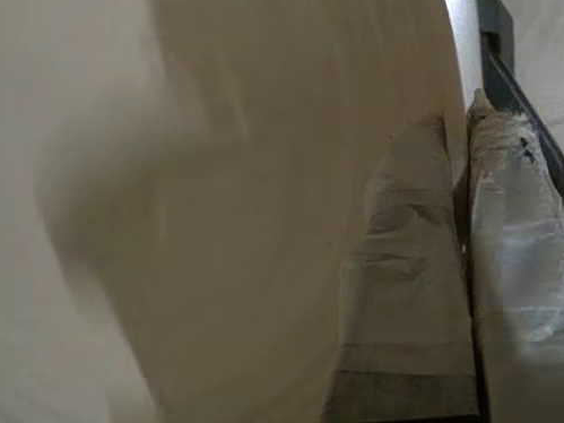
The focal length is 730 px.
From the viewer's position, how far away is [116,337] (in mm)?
212

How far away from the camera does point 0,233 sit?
21.7 centimetres

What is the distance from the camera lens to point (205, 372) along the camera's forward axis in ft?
0.659

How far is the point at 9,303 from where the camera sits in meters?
0.218

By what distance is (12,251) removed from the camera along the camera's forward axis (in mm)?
217

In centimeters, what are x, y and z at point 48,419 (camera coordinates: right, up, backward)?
(-6.2, -5.6, -21.2)

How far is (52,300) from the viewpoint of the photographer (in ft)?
0.709

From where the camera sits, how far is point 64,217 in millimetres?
212

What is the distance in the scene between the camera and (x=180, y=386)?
0.669 feet

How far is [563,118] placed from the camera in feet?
2.148

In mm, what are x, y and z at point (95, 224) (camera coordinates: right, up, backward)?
(-49, -3, -209)

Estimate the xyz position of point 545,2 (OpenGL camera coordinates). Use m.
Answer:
(0.241, 0.191, -0.632)
